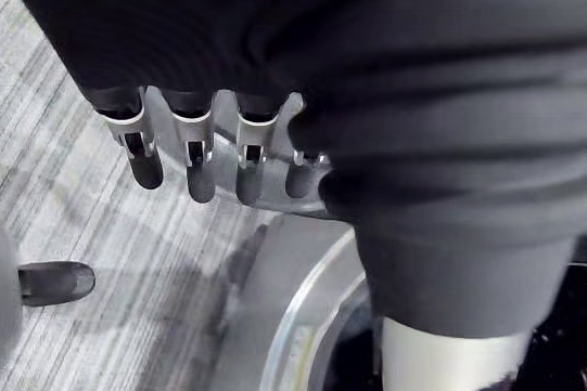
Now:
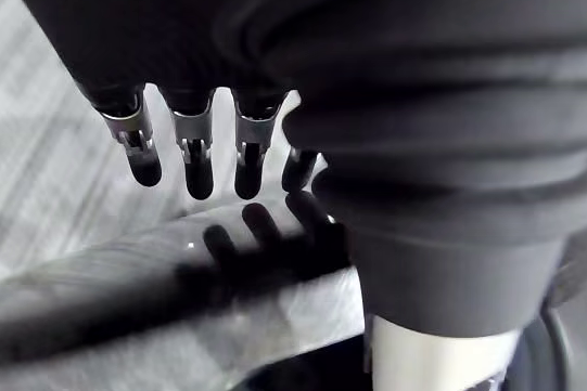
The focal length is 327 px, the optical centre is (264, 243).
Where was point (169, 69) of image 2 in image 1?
on the gripper
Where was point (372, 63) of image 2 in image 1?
on the gripper
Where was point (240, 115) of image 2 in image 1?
on the gripper
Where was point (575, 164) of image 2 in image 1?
on the gripper
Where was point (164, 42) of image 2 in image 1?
on the gripper
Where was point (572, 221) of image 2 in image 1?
on the gripper
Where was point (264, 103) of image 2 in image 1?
on the gripper
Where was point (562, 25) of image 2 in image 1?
on the gripper
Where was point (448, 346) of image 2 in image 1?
on the gripper
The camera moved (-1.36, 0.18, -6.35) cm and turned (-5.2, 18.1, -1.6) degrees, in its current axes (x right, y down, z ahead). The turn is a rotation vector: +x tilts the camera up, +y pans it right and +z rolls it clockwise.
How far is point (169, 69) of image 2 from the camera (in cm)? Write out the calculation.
Match in image 1: it moves with the camera, so can't triangulate
Estimated depth ≈ 7.5 cm
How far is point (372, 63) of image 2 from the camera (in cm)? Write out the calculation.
Match in image 1: it moves with the camera, so can't triangulate
Estimated depth ≈ 4.9 cm
